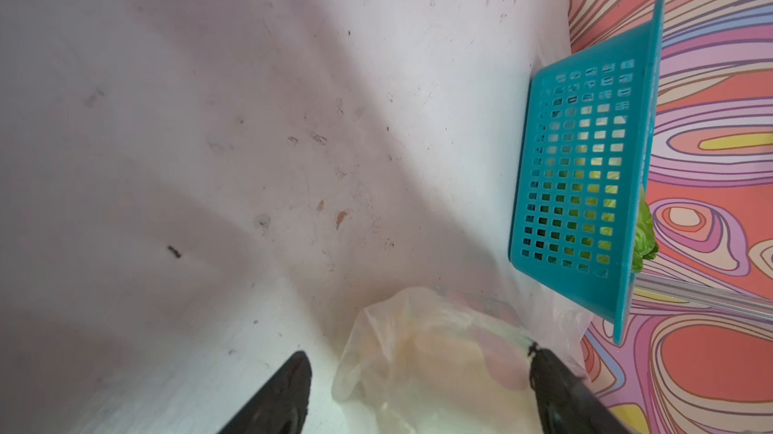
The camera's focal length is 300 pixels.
Straight-line range from the fingertips to the blue basket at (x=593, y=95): 25.9 cm.
